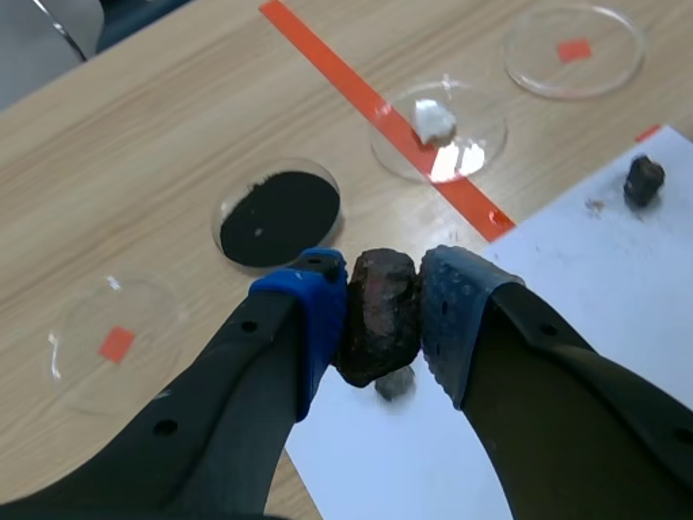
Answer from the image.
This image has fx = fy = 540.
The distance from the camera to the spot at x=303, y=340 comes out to 118 mm.
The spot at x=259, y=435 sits 95 mm from the camera.
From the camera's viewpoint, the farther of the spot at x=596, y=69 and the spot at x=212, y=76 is the spot at x=212, y=76.
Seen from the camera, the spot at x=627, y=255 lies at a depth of 299 mm.
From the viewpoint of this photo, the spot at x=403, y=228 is 337 mm away.
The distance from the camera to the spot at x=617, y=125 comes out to 346 mm.
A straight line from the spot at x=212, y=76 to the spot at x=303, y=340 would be 390 mm long.
